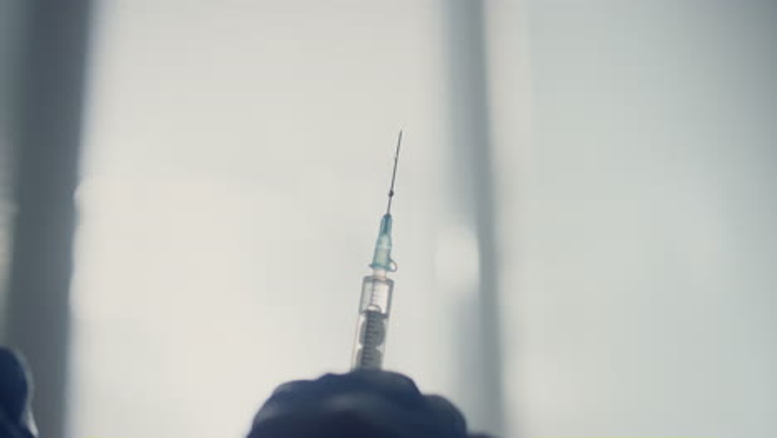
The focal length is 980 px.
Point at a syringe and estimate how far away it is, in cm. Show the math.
Position in the image: (377, 292)
Endpoints: (366, 367), (400, 131)
Span in the image = √((400 − 366)² + (367 − 131)²) = 238 px
Physical span ≈ 7.8 cm
Distance = focal length × physical span ÷ span in the image = 980 × 7.8 ÷ 238 = 32.1 cm
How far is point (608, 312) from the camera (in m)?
0.364
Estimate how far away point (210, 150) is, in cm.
37.8
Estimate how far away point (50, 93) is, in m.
0.384
